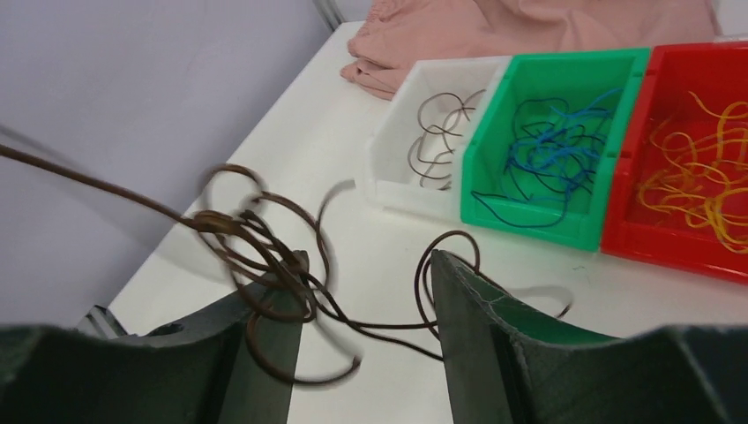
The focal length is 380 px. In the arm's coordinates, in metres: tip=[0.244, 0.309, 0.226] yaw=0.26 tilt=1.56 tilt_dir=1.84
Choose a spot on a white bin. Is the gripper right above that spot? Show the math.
White bin: at (460, 77)
Going straight down, the gripper lands at: (488, 388)
Offset right in the image ≈ 0.042 m (measured parallel to the ground, though from here the point appears left of the landing spot)
Offset up in the image ≈ 0.321 m
Image right, in the arm's axes = (cos(yaw), sin(yaw)) = (cos(0.26), sin(0.26)) = (0.966, 0.257)
Image up, in the arm's axes = (-sin(yaw), cos(yaw)) = (-0.257, 0.966)
Move = offset right × image right + offset up × image up = 0.042 × (0.966, 0.257) + 0.321 × (-0.257, 0.966) = (-0.042, 0.321) m
Target = tip + move = (0.244, 0.309) + (-0.042, 0.321) = (0.202, 0.630) m
Length of the move = √((-0.042)² + 0.321²) = 0.324 m
Lined up (within 0.02 m)? 0.324 ≥ 0.02, so no
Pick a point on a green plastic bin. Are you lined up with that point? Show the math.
Green plastic bin: at (575, 75)
Going straight down, the gripper lands at: (488, 388)
Offset right in the image ≈ 0.147 m
Offset up in the image ≈ 0.259 m
Image right, in the arm's axes = (cos(yaw), sin(yaw)) = (cos(0.26), sin(0.26)) = (0.966, 0.257)
Image up, in the arm's axes = (-sin(yaw), cos(yaw)) = (-0.257, 0.966)
Move = offset right × image right + offset up × image up = 0.147 × (0.966, 0.257) + 0.259 × (-0.257, 0.966) = (0.075, 0.288) m
Target = tip + move = (0.244, 0.309) + (0.075, 0.288) = (0.319, 0.597) m
Length of the move = √(0.075² + 0.288²) = 0.298 m
Lined up (within 0.02 m)? 0.298 ≥ 0.02, so no
